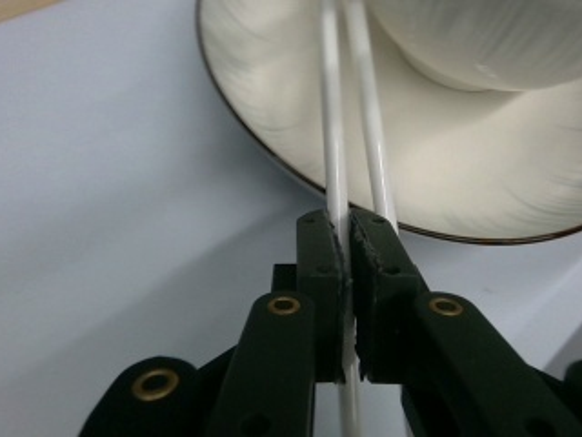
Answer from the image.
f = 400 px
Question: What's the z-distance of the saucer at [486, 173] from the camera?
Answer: 15.2 centimeters

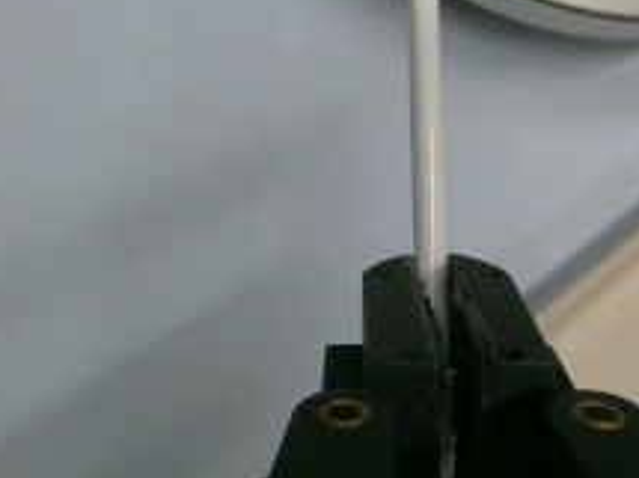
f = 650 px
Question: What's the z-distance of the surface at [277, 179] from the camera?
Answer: 19.3 centimeters

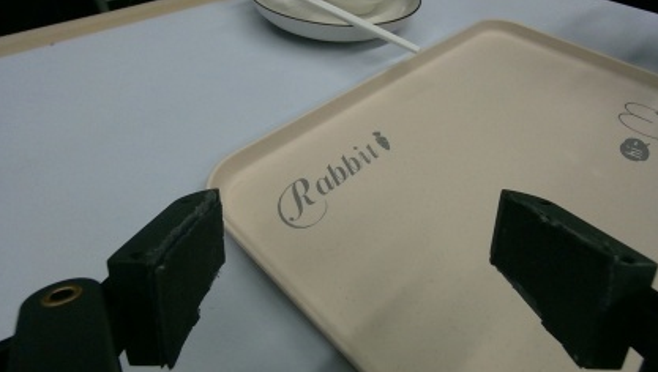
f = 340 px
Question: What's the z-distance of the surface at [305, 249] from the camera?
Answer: 19.1 centimeters

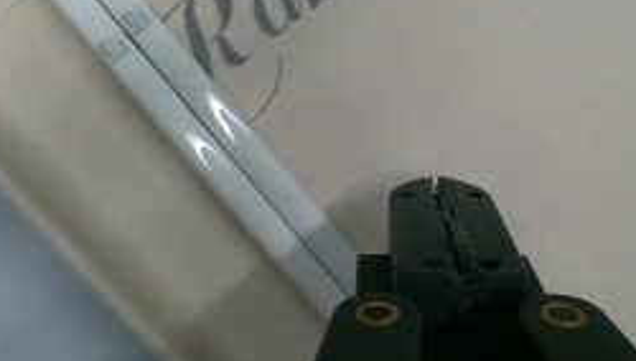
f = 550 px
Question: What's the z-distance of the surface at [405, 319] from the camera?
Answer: 6.8 centimeters

